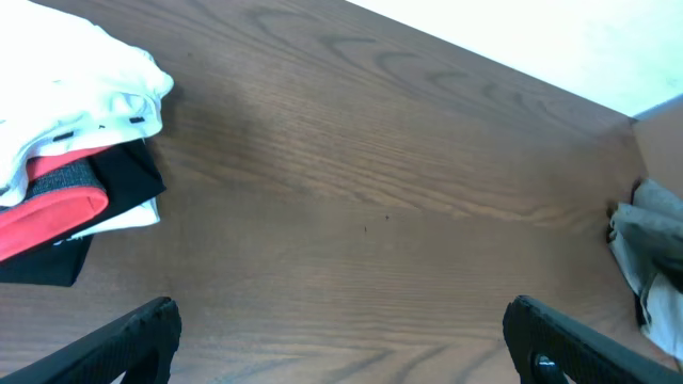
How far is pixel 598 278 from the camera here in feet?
2.075

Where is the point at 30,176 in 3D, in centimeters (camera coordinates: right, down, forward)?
(-21.0, -1.1, 22.9)

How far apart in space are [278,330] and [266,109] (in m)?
0.260

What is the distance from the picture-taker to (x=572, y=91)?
0.818 metres

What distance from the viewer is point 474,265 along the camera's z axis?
507mm

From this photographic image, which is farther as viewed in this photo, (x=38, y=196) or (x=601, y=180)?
(x=601, y=180)

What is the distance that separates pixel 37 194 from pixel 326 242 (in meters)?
0.266

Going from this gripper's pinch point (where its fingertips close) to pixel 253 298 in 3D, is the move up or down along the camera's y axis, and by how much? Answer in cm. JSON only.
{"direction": "down", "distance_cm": 7.5}

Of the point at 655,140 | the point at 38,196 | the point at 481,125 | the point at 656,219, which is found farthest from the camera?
the point at 655,140

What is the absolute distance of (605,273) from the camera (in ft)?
2.125

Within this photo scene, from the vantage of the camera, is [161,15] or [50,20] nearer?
[50,20]

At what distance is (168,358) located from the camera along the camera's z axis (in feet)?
0.296

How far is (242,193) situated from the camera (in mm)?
386

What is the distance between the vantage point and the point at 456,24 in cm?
62.8

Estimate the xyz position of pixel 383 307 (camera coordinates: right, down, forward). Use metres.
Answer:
(0.047, 0.139, 0.419)

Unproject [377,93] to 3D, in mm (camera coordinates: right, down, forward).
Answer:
(50, -152, 530)

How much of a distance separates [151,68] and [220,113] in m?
0.116

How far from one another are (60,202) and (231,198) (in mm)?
159

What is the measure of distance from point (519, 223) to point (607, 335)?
25.4cm

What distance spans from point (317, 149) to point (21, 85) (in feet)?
0.942

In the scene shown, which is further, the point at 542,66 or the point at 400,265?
the point at 542,66

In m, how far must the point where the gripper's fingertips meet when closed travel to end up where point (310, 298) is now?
0.302

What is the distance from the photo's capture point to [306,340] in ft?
1.202

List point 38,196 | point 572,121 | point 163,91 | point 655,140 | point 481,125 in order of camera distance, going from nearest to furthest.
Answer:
1. point 38,196
2. point 163,91
3. point 481,125
4. point 572,121
5. point 655,140

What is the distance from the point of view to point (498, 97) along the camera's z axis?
674 millimetres

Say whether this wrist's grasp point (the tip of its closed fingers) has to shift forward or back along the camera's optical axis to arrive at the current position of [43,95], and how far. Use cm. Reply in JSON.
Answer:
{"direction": "forward", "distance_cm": 12.8}

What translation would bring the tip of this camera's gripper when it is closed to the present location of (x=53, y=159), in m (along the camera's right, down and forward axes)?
(-0.202, -0.057, 0.144)
